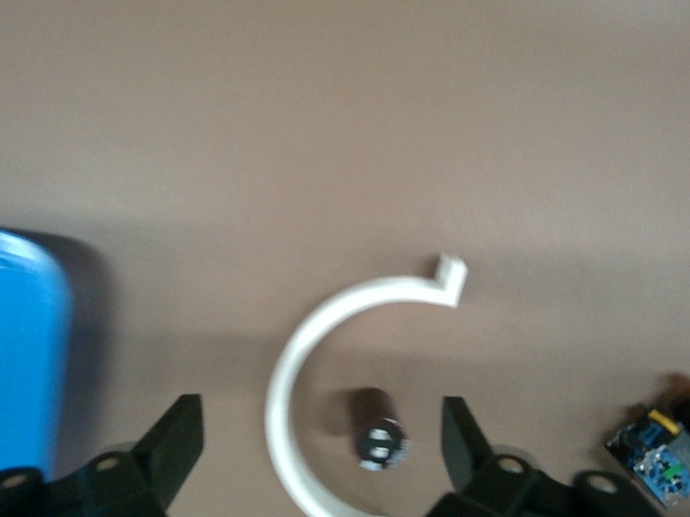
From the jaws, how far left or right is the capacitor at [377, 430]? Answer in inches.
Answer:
1.0 in to the right
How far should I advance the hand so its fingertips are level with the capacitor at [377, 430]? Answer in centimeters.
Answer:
around 4.4 cm
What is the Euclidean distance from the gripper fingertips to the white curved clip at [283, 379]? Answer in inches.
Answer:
around 3.0 in
